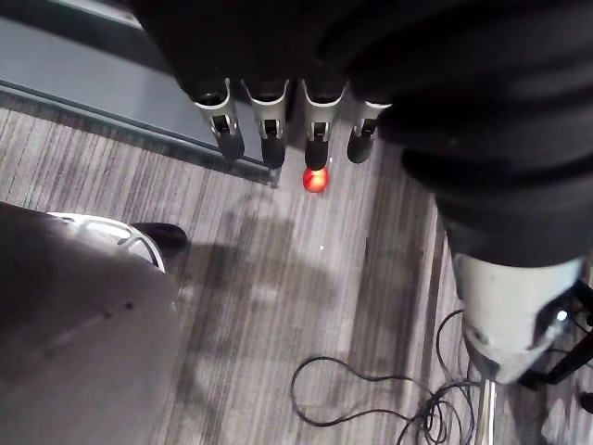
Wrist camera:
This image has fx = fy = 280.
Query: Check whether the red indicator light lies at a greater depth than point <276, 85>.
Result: yes
